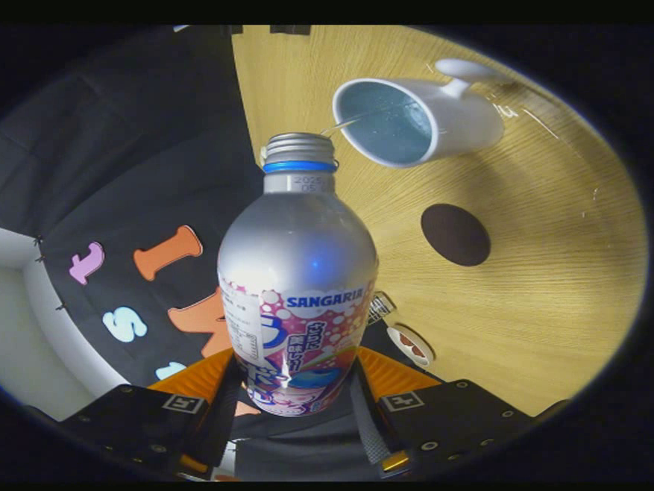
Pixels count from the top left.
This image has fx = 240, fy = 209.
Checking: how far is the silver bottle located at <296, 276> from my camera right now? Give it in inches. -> Approximately 2.9 inches
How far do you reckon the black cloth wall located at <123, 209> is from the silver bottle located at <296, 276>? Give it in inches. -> Approximately 33.4 inches
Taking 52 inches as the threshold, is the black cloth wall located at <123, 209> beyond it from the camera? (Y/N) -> N
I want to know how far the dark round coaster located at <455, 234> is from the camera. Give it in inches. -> Approximately 8.8 inches
